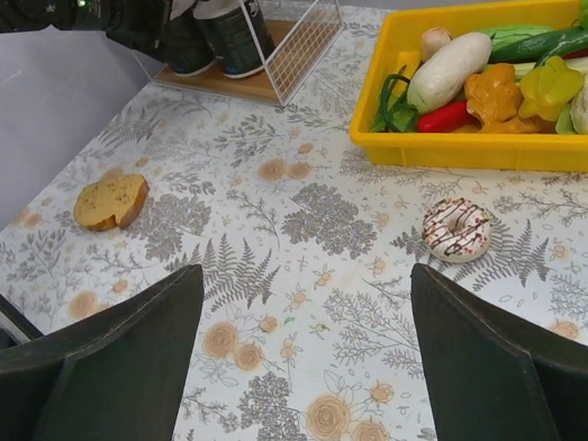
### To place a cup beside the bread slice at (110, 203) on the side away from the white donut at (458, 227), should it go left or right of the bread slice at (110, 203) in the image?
left

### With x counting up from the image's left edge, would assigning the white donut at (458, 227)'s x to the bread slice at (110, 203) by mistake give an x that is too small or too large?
too large

